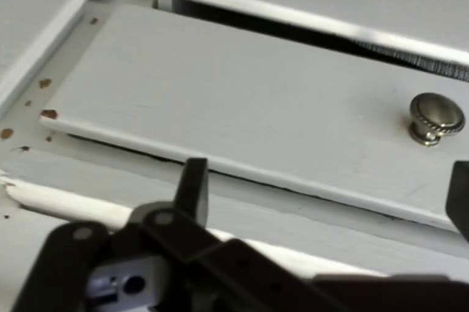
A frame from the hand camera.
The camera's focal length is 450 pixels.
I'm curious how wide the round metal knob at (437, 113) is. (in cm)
Approx. 2.8 cm.
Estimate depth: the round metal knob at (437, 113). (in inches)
Approx. 9.6 in.
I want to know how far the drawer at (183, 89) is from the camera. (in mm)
Approx. 252 mm.
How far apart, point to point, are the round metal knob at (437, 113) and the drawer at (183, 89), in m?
Approx. 0.140 m.
